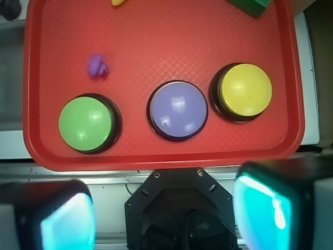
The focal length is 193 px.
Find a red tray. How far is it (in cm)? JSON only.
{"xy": [164, 159], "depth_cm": 26.9}
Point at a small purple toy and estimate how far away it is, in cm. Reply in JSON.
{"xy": [97, 67], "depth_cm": 25.5}
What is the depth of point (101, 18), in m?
0.28
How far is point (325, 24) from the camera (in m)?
0.26
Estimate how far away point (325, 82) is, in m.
0.28
